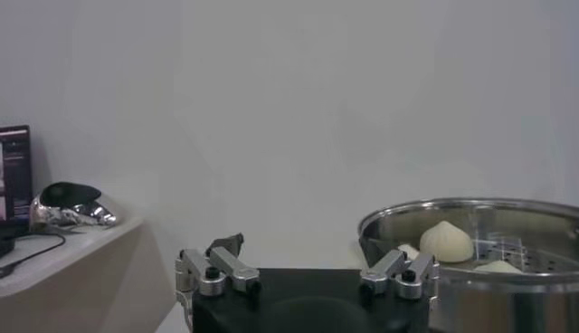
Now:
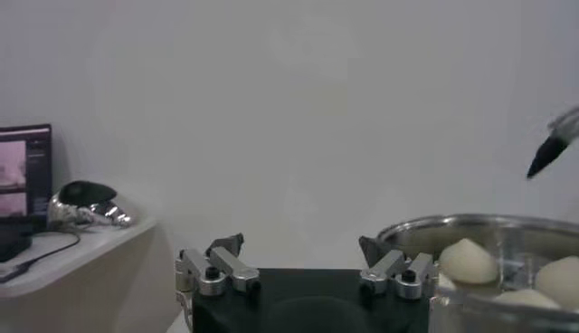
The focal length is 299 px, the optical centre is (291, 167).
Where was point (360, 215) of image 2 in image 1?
[345, 205]
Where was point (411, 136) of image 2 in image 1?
[391, 126]
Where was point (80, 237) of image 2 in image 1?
[64, 238]
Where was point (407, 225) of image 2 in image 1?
[389, 211]
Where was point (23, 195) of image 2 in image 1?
[3, 198]
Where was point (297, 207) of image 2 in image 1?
[283, 200]
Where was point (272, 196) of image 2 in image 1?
[258, 190]
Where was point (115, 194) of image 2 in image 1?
[99, 194]
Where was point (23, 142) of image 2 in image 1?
[1, 145]
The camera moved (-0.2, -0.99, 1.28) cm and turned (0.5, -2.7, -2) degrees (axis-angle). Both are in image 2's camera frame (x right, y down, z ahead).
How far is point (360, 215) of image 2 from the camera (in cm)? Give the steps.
Same point in image 1: (345, 205)
Lens distortion: small
Without the rotation = (345, 205) rotated by (-0.5, 2.7, 2) degrees = (358, 210)
Parallax in y = 210 - 215 = -5 px, too small to triangulate
Depth by eye ≈ 70.6 cm
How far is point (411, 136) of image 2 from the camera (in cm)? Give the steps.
Same point in image 1: (391, 126)
Lens distortion: small
Without the rotation = (391, 126) rotated by (-0.5, 2.7, 2) degrees = (408, 132)
Parallax in y = 132 - 136 = -4 px, too small to triangulate
Depth by eye ≈ 67.5 cm
